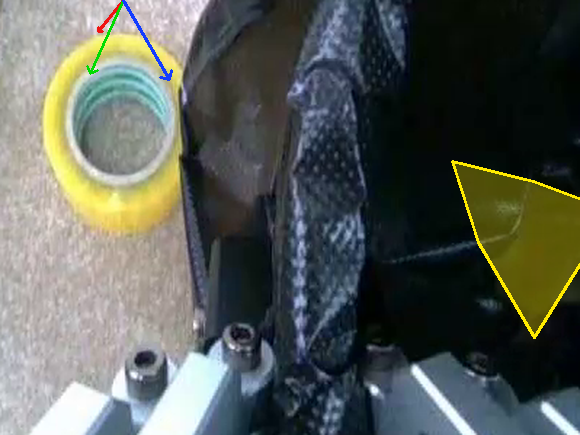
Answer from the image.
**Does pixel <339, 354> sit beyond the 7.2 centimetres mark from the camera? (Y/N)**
Y.

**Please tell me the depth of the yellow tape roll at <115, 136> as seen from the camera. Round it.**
Approximately 40 centimetres.

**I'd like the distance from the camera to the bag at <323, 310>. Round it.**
Approximately 9 centimetres.

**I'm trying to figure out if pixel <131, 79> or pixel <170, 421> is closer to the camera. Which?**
Pixel <170, 421>.

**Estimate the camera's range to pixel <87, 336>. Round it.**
Approximately 35 centimetres.

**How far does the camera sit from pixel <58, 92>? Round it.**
Approximately 37 centimetres.

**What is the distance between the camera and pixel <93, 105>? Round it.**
Approximately 39 centimetres.

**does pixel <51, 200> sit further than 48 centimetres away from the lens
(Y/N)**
N.

